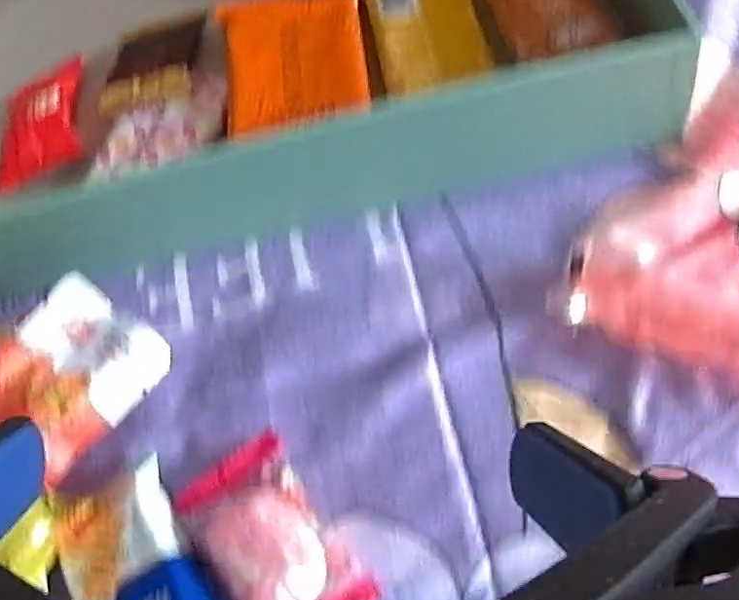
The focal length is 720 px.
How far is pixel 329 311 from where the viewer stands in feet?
0.858

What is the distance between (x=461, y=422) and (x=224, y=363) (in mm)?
90

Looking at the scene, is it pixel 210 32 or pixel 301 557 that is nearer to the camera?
pixel 301 557

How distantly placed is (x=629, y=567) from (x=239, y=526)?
0.169 meters

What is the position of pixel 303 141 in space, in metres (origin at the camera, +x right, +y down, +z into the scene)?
(-0.021, -0.052, 0.232)

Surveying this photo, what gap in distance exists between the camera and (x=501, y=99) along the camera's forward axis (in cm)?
22.6

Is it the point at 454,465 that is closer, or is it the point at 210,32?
the point at 454,465

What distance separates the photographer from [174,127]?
29.9 centimetres

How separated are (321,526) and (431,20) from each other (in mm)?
205

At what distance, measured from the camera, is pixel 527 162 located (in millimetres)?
257

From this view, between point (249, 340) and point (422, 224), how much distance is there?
3.03 inches

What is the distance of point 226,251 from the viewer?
11.19 inches

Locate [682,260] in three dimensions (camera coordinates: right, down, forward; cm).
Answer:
(10.9, -1.2, 23.4)

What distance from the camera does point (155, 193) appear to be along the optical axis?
0.246 metres

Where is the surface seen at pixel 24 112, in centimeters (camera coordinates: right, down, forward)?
(-16.8, -9.2, 31.9)

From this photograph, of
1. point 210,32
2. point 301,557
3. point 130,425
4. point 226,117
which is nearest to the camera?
point 301,557

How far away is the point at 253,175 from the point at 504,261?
0.306 ft

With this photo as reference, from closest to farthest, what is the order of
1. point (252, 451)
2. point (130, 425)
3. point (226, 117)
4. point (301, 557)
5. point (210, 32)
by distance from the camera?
point (301, 557) → point (252, 451) → point (130, 425) → point (226, 117) → point (210, 32)

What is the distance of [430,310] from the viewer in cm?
25.2

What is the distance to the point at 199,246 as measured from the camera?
0.279 m

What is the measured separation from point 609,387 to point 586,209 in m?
0.068

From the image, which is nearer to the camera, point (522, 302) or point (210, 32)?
point (522, 302)

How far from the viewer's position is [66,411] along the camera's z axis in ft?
0.793
